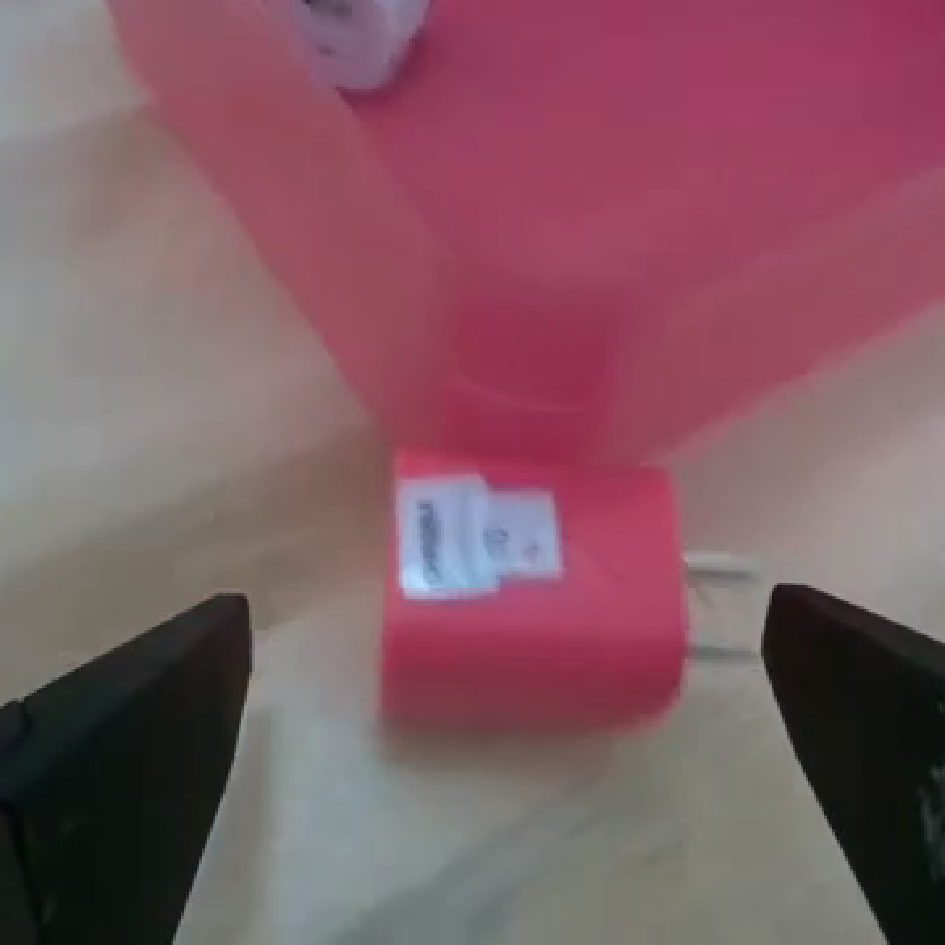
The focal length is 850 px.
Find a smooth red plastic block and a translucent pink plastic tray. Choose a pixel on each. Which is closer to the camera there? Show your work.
Smooth red plastic block: pixel (534, 591), depth ≈ 10.4 cm
Translucent pink plastic tray: pixel (699, 213), depth ≈ 19.3 cm
Compare the depths: 10.4 < 19.3
Closer: smooth red plastic block
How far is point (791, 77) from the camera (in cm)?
22.4
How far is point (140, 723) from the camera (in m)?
0.075
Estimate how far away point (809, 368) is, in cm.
17.1
